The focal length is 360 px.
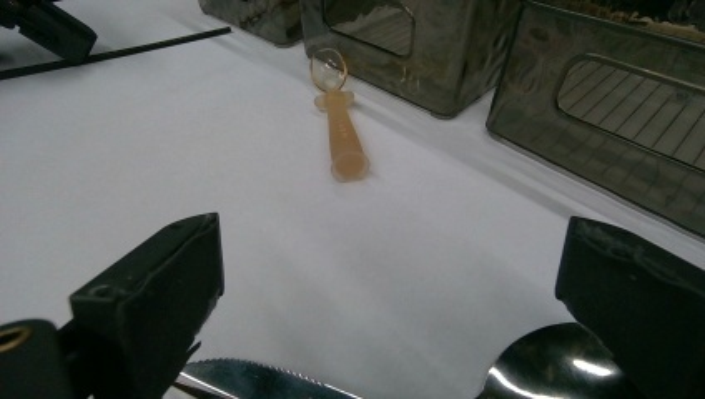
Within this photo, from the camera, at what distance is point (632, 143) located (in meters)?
0.166

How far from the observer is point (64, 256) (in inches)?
6.84

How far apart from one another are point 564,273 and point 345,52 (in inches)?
9.04

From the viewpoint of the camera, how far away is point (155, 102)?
270 mm

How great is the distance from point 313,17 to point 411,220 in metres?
0.185

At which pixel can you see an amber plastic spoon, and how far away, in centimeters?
(343, 132), 20.9 centimeters

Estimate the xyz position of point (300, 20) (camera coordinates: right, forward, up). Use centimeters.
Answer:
(-4.6, 31.7, 15.7)

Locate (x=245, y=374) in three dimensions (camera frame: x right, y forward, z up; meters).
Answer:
(-0.038, 0.129, -0.063)

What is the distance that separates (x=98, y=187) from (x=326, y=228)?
138 mm

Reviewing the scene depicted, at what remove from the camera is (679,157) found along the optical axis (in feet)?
0.512

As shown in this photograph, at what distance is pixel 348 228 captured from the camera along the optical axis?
17.8 cm

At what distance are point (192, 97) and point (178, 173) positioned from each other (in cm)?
8.9

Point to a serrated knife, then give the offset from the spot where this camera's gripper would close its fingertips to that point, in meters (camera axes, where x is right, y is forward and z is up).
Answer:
[250, 378], offset (-0.045, 0.015, -0.057)

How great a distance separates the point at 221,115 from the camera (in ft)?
0.827

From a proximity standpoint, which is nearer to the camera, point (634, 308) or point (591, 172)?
point (634, 308)

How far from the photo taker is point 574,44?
0.531 ft

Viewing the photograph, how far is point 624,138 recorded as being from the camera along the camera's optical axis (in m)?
0.168

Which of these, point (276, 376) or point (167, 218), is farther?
point (167, 218)

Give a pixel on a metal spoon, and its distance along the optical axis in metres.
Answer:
(539,366), 0.122 metres

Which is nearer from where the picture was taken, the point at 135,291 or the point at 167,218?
the point at 135,291
